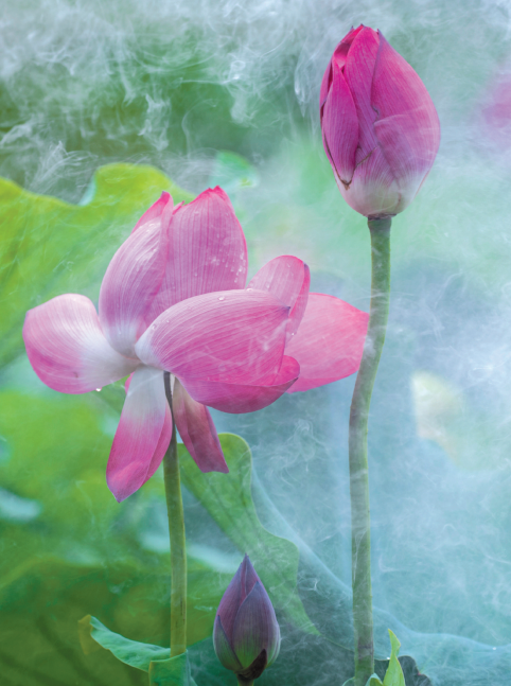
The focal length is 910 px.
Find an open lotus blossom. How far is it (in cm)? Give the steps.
Pixel: (192, 334)
Endpoints: (36, 369), (367, 315)
Size in pixels = √((367 − 36)² + (369 − 315)²) = 335 px
Real size ≈ 19.9 cm
Distance = focal length × real size / size in pixels = 910 × 19.9 / 335 = 54.1 cm
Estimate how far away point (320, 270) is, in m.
0.625
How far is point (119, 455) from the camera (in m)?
0.542
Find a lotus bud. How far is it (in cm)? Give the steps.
Pixel: (376, 125)
Endpoints: (362, 25), (389, 214)
Size in pixels = √((389 − 362)² + (214 − 25)²) = 191 px
Real size ≈ 11.1 cm
Distance = focal length × real size / size in pixels = 910 × 11.1 / 191 = 52.9 cm
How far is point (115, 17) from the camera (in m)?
0.725
